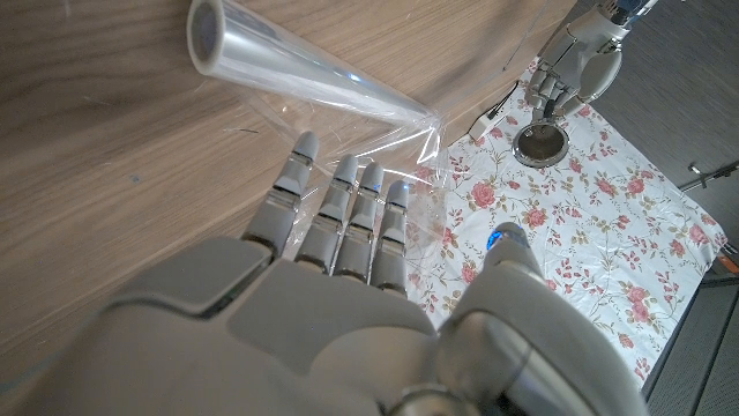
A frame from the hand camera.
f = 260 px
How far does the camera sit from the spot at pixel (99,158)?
0.195 metres
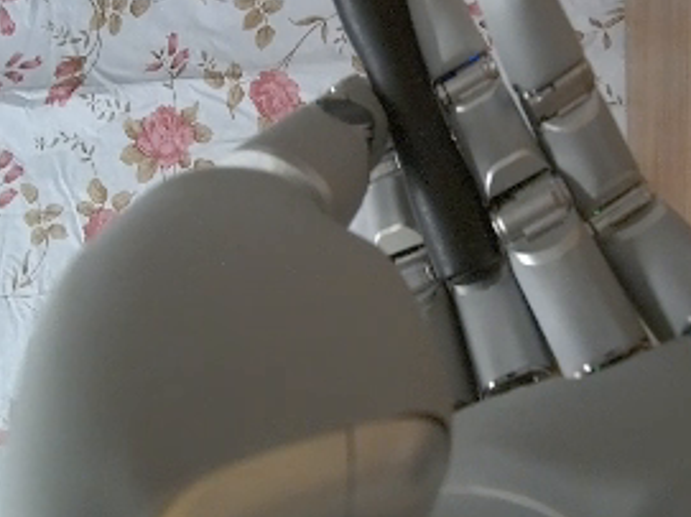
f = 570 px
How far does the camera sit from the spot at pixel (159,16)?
0.613 metres
